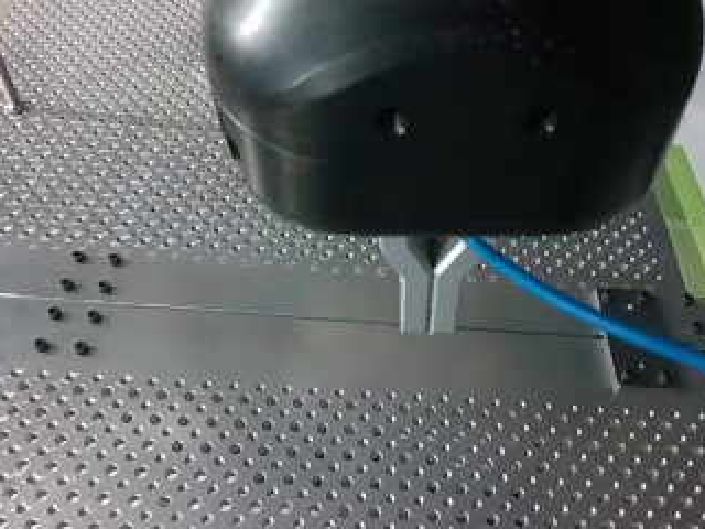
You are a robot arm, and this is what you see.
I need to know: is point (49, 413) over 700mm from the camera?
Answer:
no
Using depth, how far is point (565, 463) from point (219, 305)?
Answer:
Roughly 297mm in a straight line.
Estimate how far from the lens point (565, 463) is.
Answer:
Its depth is about 475mm.
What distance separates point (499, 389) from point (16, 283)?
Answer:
That's roughly 399mm.
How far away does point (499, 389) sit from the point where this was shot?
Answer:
I'd estimate 514mm.
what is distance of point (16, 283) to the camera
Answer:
561mm or so.
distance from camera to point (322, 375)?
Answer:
Around 516mm.
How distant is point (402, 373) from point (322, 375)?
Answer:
My estimate is 62mm.
